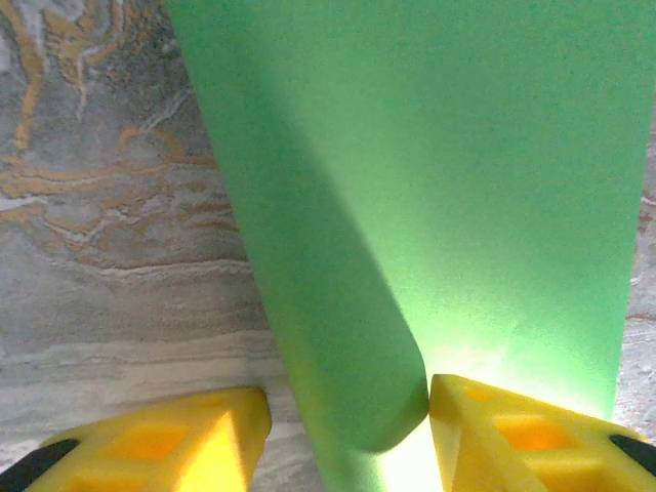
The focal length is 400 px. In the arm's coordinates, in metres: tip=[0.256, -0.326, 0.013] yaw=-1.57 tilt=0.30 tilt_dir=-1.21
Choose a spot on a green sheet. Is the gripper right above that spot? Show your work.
Green sheet: pixel (432, 161)
Where the gripper would land: (338, 397)
Offset right in the picture ≈ 0.019 m
Offset up in the picture ≈ 0.053 m
Picture right, in the arm's axes = (cos(yaw), sin(yaw)) = (cos(-1.57), sin(-1.57)) = (0.001, -1.000)
Picture up, in the arm's axes = (-sin(yaw), cos(yaw)) = (1.000, 0.001)
Move = offset right * picture right + offset up * picture up = 0.019 * (0.001, -1.000) + 0.053 * (1.000, 0.001) = (0.053, -0.019) m
Target = tip + move = (0.256, -0.326) + (0.053, -0.019) = (0.309, -0.345) m
Length of the move = sqrt(0.053^2 + (-0.019)^2) = 0.056 m
Lined up (within 0.02 m)? 0.056 >= 0.02, so no
